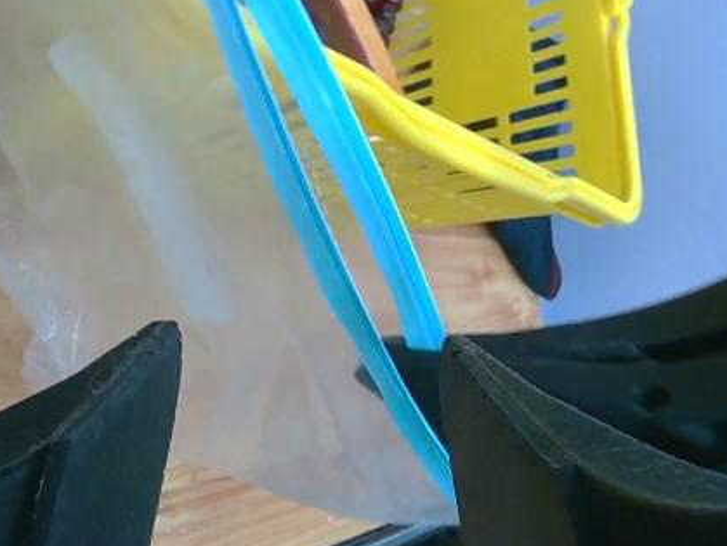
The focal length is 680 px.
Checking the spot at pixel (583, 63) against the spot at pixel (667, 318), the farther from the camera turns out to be the spot at pixel (583, 63).
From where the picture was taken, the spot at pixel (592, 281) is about 82.8 centimeters away.
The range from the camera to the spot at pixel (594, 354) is 19.8 centimeters.
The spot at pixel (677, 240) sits 76.5 centimeters from the camera.
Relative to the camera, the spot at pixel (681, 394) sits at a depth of 17.9 centimeters.
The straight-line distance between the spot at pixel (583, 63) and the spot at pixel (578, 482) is 40.1 centimeters.
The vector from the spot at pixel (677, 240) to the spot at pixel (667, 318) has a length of 62.5 centimeters.
